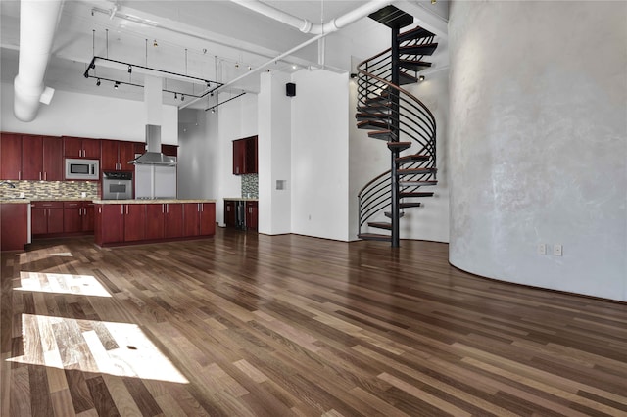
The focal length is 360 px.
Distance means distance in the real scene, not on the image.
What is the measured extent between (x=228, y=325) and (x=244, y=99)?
29.5 feet

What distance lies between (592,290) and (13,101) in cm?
1154

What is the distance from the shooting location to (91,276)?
4512mm

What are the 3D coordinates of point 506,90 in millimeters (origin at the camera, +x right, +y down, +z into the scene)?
(2252, -1374, 4176)

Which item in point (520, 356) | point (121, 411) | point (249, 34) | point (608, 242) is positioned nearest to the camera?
point (121, 411)

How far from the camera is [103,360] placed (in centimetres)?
220

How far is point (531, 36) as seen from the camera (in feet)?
12.9

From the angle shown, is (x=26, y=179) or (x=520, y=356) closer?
(x=520, y=356)

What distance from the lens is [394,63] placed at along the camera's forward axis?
6.46 m

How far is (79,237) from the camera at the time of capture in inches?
348

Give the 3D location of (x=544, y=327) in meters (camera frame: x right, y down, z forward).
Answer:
(1.80, 0.93, 2.79)

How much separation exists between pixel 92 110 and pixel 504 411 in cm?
1090

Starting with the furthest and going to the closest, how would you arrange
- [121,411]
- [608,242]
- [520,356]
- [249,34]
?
[249,34], [608,242], [520,356], [121,411]

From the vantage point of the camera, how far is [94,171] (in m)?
9.27

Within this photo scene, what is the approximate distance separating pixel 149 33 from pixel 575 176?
21.7ft

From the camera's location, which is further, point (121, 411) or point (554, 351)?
point (554, 351)

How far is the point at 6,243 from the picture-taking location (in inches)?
252

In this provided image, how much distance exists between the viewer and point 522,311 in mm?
3182

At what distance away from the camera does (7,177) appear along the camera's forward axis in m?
8.23

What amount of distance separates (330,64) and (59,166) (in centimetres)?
706

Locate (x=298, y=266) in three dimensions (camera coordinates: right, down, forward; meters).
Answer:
(-0.22, 0.83, 5.13)

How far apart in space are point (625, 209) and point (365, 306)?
2.61 metres
